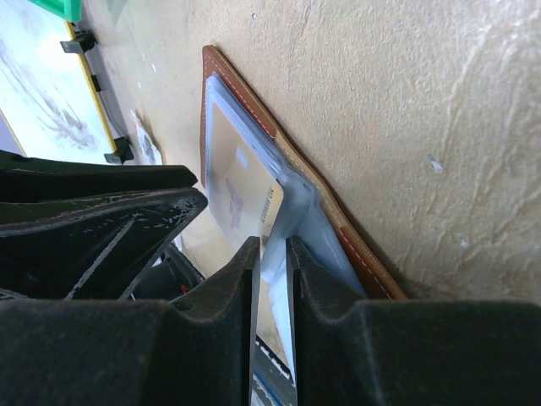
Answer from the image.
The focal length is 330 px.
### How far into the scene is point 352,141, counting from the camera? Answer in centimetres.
Approximately 9.7 cm.

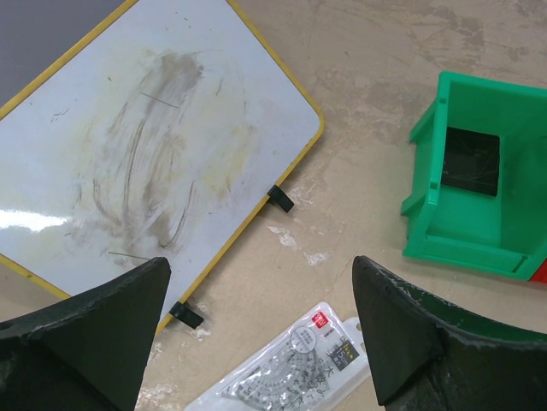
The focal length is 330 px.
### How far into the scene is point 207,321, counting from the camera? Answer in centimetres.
Approximately 33.8 cm.

